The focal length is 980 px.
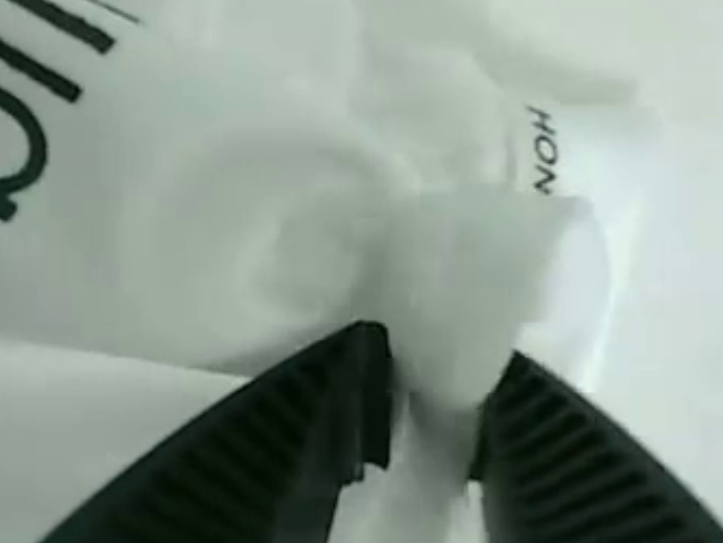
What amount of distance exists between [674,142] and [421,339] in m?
0.046

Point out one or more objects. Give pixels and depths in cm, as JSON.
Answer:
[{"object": "white shirt", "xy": [53, 131], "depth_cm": 12.4}]

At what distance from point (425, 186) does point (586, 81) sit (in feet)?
0.091

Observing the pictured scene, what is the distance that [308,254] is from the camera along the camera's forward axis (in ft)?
0.439

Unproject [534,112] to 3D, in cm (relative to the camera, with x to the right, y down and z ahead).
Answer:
(2.3, -2.1, 13.0)

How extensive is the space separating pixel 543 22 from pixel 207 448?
7.1 centimetres

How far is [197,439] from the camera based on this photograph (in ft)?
0.353

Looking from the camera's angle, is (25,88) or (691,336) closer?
(25,88)

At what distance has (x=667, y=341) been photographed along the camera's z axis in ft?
0.490

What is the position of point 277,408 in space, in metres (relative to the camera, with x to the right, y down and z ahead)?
(-0.009, 0.016, 0.114)

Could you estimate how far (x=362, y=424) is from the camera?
127mm

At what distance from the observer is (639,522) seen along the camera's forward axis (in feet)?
0.305

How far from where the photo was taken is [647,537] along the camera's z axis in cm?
9.1

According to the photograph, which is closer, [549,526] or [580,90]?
[549,526]

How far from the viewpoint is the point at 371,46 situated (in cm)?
13.0

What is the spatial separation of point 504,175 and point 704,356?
0.049m

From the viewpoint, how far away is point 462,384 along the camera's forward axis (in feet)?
0.411

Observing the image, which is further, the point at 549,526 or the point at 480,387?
the point at 480,387
